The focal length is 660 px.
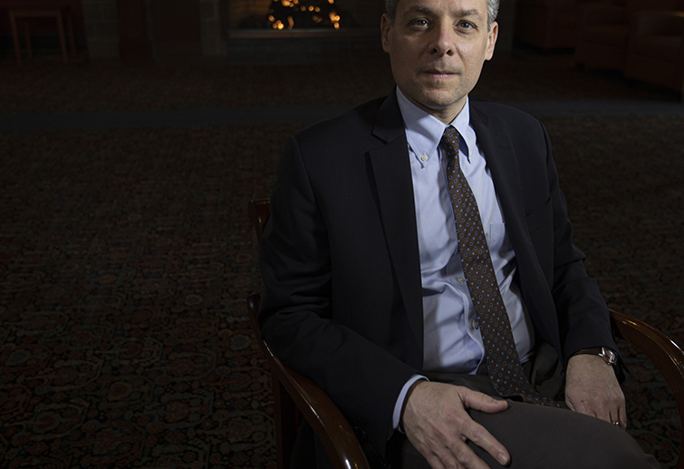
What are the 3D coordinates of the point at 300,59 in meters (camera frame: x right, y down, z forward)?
(-0.54, -2.26, 8.45)

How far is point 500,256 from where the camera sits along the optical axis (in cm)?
128

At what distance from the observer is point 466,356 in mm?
1225

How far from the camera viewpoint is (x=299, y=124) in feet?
17.2

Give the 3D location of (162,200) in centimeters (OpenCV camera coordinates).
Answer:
(-99, -19, 368)

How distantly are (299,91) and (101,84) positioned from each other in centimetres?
209

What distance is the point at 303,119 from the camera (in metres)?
5.44

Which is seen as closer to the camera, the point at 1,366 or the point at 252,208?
the point at 252,208

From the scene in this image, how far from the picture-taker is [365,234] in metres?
1.15

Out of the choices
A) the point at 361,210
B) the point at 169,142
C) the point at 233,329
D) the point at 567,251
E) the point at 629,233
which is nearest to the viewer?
the point at 361,210

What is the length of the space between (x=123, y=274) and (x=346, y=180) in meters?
1.93

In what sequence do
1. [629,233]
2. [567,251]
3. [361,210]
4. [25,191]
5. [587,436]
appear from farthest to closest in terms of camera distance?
[25,191]
[629,233]
[567,251]
[361,210]
[587,436]

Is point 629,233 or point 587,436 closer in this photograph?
point 587,436

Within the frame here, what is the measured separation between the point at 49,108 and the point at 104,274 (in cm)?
367

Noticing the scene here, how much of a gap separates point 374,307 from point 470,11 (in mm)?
550

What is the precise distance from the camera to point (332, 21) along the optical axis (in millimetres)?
8645

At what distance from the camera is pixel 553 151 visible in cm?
446

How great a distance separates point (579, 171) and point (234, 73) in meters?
4.81

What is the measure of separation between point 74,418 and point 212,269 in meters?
1.01

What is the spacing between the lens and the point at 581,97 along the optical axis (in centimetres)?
622

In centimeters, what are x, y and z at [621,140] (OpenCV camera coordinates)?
(206, -69, 475)

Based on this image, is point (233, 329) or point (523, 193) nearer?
point (523, 193)

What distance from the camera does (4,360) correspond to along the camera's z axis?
2228 mm
